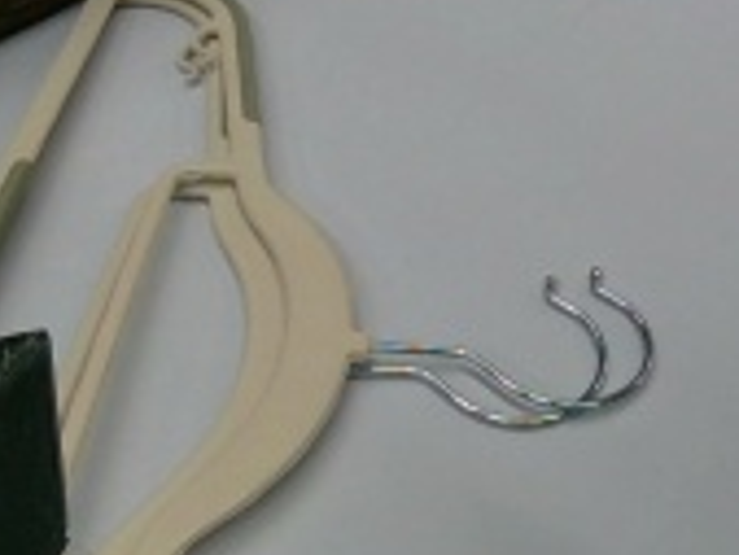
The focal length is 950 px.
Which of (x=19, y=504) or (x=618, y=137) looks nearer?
(x=19, y=504)

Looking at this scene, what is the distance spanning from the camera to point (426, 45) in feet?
1.216

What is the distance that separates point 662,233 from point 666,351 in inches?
1.84

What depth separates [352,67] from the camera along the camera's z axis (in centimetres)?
36.6

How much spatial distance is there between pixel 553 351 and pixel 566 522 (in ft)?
0.172

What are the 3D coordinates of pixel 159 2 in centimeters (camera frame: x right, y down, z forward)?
(-8.9, -11.7, 40.8)

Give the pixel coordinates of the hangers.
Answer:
[277,321]

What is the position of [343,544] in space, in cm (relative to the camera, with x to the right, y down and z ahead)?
(-0.6, 6.4, 22.4)

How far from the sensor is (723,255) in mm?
279

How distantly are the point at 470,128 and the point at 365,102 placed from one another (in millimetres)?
42

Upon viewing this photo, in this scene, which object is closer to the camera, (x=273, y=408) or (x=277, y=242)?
(x=273, y=408)

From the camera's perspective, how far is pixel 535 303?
27.3cm

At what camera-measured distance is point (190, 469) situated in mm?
240

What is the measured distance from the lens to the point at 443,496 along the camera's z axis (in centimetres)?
23.1

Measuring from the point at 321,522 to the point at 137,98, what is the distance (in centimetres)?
20.2

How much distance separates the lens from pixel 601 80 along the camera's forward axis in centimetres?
34.5

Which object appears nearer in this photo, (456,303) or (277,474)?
(277,474)

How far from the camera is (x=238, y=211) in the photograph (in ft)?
1.016
